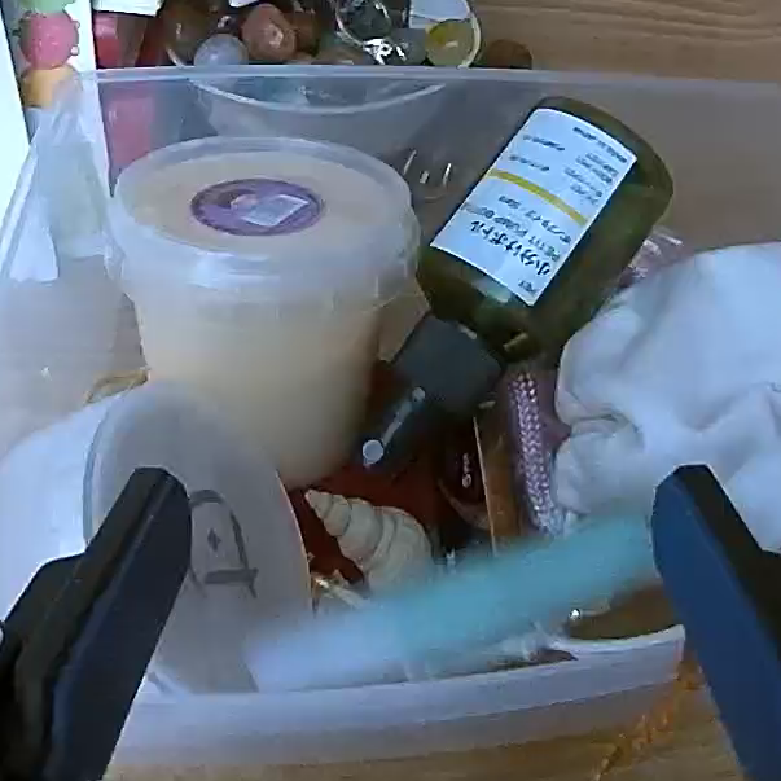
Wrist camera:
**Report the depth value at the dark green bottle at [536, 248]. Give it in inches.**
About 6.5 in.

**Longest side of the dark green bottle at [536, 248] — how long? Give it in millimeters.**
Around 93 mm long.

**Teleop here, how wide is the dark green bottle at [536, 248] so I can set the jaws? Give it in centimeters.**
That'd be about 3.5 cm.

